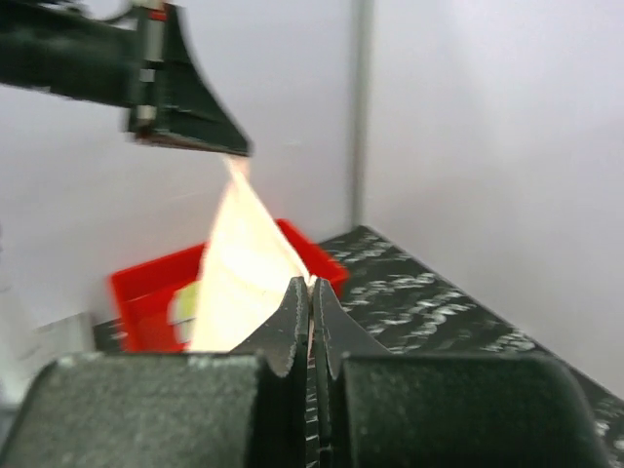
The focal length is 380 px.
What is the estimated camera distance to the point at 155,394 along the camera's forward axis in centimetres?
3.2

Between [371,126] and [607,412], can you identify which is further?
[371,126]

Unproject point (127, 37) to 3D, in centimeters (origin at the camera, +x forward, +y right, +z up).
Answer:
(25.8, -12.9, 13.7)

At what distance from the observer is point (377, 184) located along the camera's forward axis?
1.004 metres

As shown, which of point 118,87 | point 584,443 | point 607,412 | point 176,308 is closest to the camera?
point 584,443

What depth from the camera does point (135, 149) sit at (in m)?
0.732

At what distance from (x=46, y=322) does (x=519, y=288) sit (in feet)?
3.181

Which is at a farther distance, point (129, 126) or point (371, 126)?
point (371, 126)

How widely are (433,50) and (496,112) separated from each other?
0.591 feet

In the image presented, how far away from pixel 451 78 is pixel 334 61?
28.3 cm

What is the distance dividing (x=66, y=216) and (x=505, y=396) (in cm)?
85.3

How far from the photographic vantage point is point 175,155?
777 mm

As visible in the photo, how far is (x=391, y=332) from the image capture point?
757 millimetres

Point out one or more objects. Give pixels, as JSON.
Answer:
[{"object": "towel", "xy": [245, 264]}]

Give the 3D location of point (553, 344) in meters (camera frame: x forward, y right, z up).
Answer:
(0.709, 0.445, -0.200)

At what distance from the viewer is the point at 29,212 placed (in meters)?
0.689

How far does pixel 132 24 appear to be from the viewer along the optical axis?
0.264 metres

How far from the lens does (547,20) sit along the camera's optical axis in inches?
21.42
